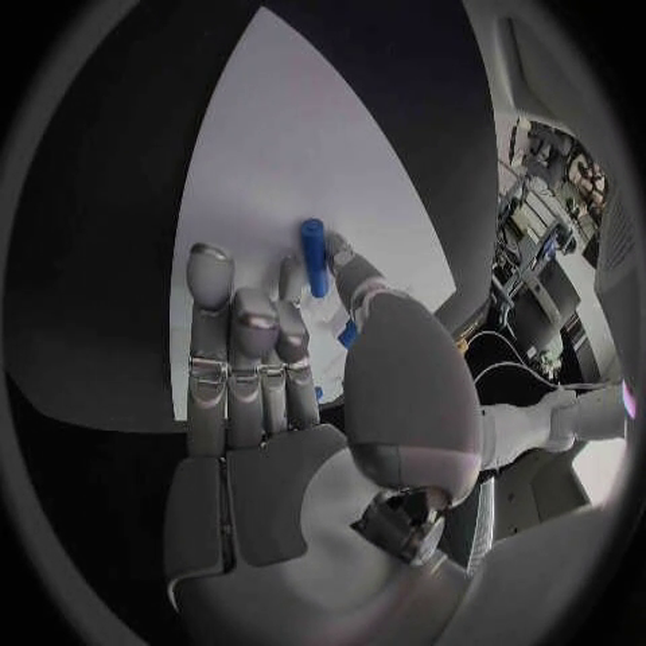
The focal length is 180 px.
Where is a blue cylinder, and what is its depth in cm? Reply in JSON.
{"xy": [312, 232], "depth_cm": 10.5}
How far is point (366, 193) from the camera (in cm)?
11.0
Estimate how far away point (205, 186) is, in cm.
7.3
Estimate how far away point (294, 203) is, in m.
0.100
